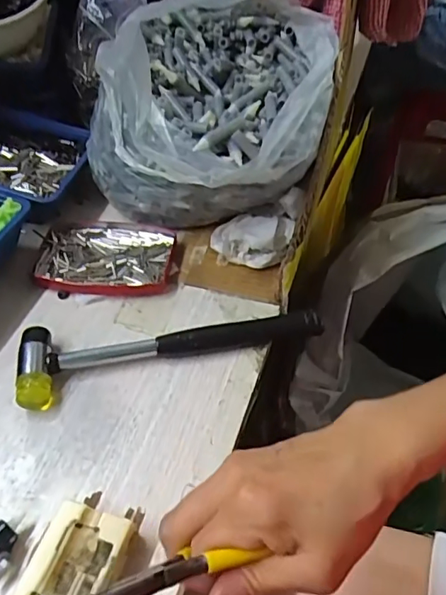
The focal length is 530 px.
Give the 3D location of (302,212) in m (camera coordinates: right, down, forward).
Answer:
(0.070, -0.075, 0.460)

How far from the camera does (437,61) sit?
40.03 inches

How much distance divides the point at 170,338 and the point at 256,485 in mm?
191

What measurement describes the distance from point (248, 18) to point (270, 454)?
1.403 ft

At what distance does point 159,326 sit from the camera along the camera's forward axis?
43.1 centimetres

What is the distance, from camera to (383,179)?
152.1cm

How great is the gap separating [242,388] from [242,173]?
16.5cm

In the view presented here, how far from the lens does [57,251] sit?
48.5 cm

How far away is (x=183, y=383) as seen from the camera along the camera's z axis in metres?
0.40

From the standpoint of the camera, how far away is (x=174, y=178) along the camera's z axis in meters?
0.42

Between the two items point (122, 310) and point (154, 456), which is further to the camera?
point (122, 310)

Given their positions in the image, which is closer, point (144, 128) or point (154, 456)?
point (154, 456)

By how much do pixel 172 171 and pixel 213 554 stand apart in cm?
28.6

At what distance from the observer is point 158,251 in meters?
0.49

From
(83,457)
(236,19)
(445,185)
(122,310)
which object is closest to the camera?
(83,457)

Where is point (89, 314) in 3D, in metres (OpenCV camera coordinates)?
(-0.112, 0.014, 0.444)

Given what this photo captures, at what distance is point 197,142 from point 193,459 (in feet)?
0.78

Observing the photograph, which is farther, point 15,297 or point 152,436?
point 15,297

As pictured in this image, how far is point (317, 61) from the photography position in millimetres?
446

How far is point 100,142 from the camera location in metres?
0.49

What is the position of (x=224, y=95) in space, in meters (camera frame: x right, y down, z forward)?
(0.001, -0.190, 0.487)

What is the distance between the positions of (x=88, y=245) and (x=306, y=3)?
311 millimetres

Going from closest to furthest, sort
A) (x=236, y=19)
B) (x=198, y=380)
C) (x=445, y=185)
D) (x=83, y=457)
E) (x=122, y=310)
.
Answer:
1. (x=83, y=457)
2. (x=198, y=380)
3. (x=122, y=310)
4. (x=236, y=19)
5. (x=445, y=185)
